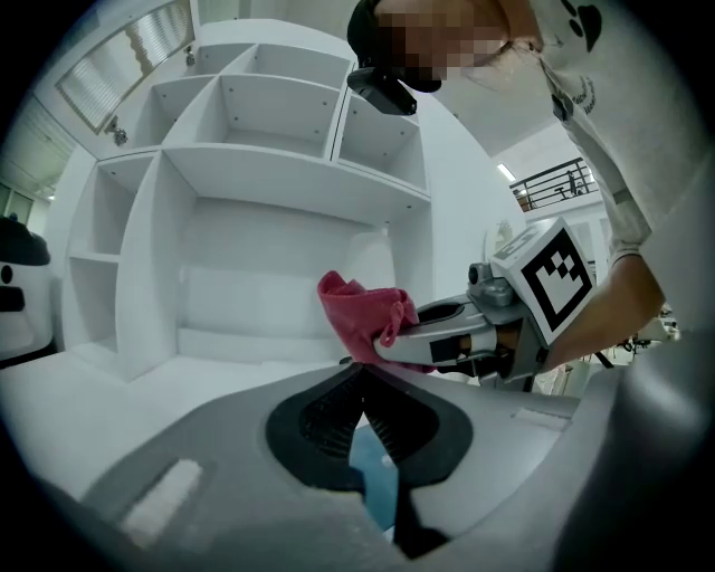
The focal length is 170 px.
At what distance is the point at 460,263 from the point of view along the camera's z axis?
806 millimetres

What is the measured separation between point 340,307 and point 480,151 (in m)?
1.919

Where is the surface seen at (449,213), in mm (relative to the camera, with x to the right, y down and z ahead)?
(482, -372, 799)

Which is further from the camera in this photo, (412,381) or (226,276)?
(226,276)

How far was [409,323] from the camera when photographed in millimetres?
147

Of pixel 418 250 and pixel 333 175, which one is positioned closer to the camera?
pixel 333 175

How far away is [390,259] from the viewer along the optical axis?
1.361 ft

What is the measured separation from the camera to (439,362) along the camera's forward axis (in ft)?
0.384

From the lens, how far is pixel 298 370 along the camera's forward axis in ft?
1.366

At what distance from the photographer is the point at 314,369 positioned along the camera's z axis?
1.430 ft

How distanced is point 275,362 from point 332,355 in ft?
0.572

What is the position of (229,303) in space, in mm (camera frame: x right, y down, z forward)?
(-390, 59, 434)

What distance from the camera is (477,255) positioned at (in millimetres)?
875

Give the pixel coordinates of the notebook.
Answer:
[374, 482]

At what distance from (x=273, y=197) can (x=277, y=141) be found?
28.2cm

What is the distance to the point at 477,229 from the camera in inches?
35.31

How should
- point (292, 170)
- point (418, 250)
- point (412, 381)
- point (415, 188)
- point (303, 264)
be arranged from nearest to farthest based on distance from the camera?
point (412, 381) < point (292, 170) < point (415, 188) < point (418, 250) < point (303, 264)

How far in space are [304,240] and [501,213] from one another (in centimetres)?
149.8
